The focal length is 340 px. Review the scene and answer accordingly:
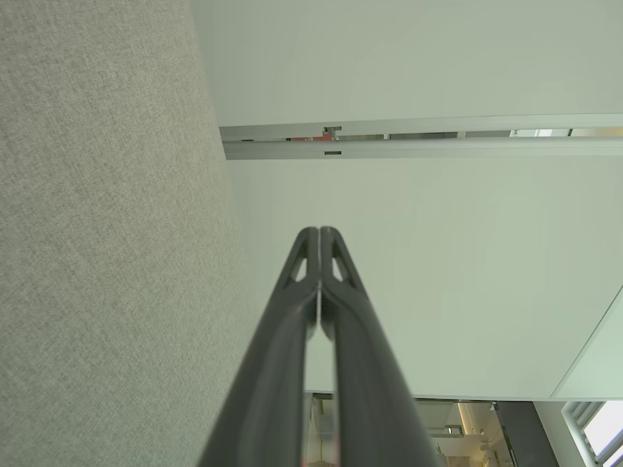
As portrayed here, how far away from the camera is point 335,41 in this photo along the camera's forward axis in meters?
0.59

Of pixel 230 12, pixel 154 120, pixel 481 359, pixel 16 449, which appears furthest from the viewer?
pixel 481 359

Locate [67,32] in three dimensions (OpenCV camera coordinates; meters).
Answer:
(-0.128, -0.106, 0.167)

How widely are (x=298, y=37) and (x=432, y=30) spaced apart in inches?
9.37

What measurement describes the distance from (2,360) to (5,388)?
0.043 ft

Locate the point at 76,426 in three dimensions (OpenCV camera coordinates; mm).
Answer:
(-126, 104, 180)

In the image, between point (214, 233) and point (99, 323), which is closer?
point (99, 323)

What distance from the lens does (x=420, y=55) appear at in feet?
1.98

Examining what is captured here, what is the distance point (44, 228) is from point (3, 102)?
58 mm

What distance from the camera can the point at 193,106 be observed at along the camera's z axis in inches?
12.27

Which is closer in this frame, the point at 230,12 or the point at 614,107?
the point at 230,12

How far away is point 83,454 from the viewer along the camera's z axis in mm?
184

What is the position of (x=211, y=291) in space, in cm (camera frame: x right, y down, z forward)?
(-10.0, 5.8, 34.6)

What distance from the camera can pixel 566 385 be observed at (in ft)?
3.72

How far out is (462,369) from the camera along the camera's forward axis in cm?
113.4

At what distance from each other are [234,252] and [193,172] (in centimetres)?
13.5

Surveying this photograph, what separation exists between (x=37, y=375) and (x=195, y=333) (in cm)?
15.8

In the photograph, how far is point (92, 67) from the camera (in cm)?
18.5

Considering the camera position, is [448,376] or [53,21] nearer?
[53,21]

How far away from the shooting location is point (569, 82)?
621 mm

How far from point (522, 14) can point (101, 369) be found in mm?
766

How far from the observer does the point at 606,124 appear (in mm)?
665

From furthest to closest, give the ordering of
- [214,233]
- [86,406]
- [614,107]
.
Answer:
[614,107]
[214,233]
[86,406]
